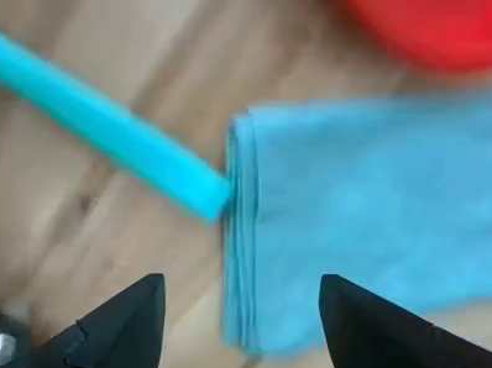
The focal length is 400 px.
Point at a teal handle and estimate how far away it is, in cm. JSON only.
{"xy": [87, 117], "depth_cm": 14.5}
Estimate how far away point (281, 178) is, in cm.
17.4
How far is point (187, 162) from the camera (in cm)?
16.0
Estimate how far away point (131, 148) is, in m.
0.15
